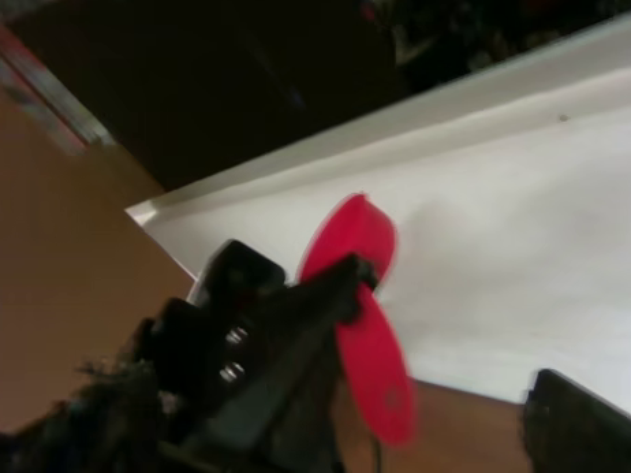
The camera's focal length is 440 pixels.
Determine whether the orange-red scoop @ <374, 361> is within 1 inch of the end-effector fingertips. no
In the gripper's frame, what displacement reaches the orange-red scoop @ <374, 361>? right: 0.8 cm; down: 2.9 cm; forward: 4.1 cm
